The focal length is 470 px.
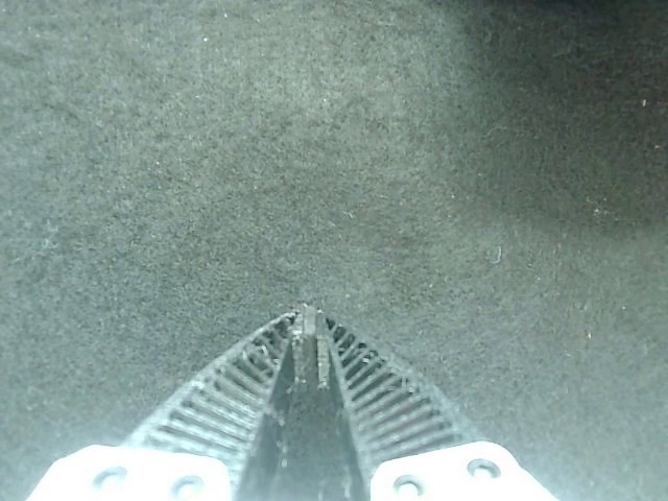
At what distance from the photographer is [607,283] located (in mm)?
138

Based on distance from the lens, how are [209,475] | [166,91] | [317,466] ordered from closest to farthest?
[209,475], [317,466], [166,91]

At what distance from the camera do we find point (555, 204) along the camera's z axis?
0.143m

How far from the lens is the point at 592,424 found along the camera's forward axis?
13.3 cm

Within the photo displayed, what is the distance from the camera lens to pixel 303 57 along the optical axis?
0.156m

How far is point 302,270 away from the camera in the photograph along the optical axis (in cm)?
14.7

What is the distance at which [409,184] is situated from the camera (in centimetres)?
14.8

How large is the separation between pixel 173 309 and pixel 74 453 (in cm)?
5.2

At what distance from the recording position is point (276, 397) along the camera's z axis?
0.326 ft

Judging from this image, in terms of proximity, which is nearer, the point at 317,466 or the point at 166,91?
the point at 317,466

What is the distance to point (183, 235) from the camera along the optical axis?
15.0 centimetres

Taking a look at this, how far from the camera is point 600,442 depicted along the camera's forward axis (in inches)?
5.22

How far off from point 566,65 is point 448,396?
0.355ft

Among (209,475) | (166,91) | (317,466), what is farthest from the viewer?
(166,91)

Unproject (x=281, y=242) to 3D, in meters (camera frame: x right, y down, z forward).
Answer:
(-0.015, 0.000, 0.147)

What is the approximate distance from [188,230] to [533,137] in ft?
0.365

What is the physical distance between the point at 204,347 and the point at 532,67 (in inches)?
5.29

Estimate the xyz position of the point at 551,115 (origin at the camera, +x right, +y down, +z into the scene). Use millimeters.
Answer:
(69, -39, 147)

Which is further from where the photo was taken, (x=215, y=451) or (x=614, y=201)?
(x=614, y=201)

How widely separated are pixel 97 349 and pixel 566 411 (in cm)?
14.0

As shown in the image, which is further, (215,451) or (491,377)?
(491,377)

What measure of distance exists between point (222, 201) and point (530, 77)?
104mm

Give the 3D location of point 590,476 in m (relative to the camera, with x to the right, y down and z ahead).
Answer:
(0.073, 0.065, 0.132)
